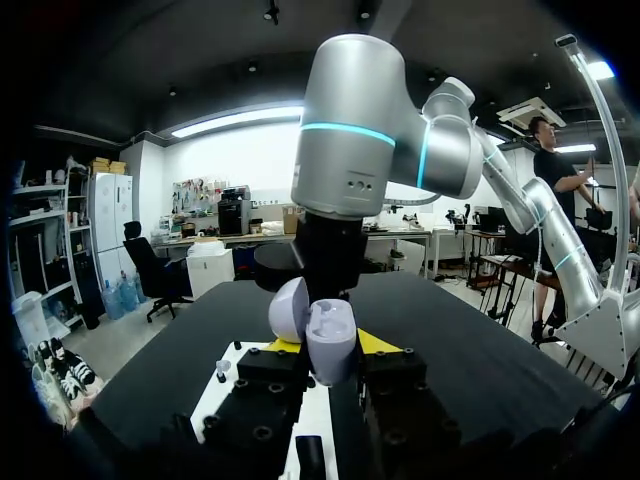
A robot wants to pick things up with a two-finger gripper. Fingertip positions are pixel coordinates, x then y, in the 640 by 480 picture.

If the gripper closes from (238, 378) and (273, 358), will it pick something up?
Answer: No

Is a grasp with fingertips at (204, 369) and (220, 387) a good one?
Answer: No

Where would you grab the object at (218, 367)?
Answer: [[208, 386], [244, 366]]

